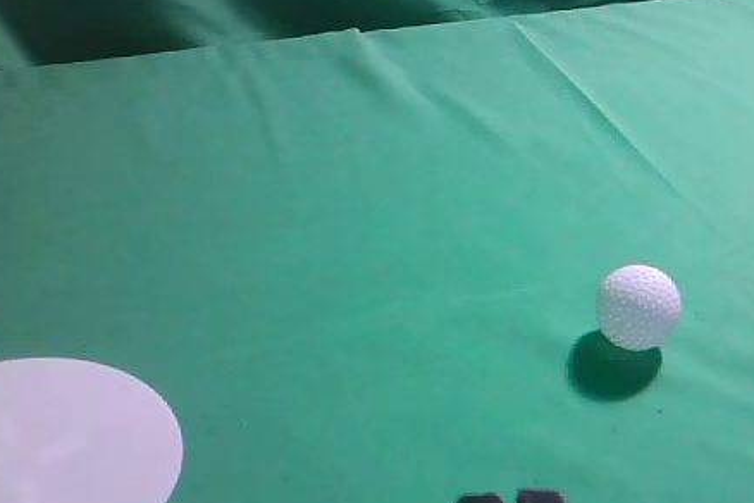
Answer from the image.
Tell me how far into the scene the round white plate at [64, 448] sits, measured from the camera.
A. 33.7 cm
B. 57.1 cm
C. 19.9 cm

A. 33.7 cm

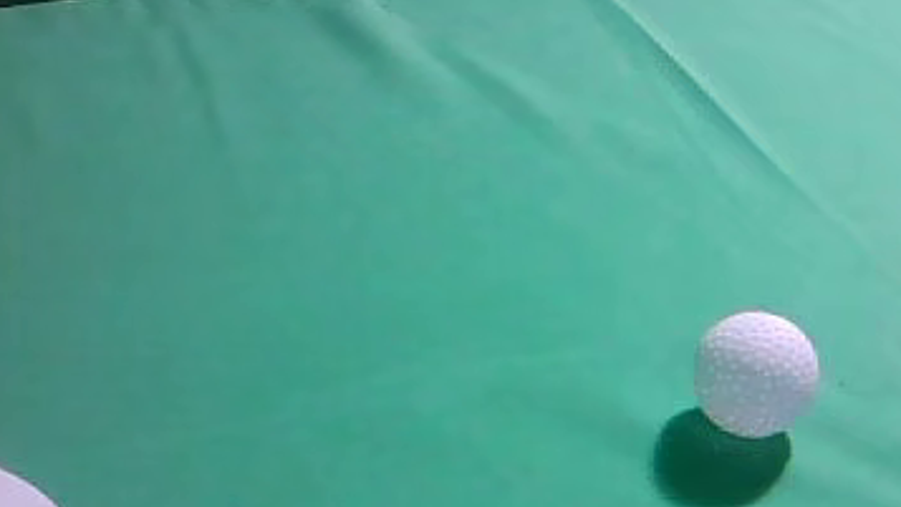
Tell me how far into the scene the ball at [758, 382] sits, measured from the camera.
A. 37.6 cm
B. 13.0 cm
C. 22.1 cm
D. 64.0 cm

A. 37.6 cm

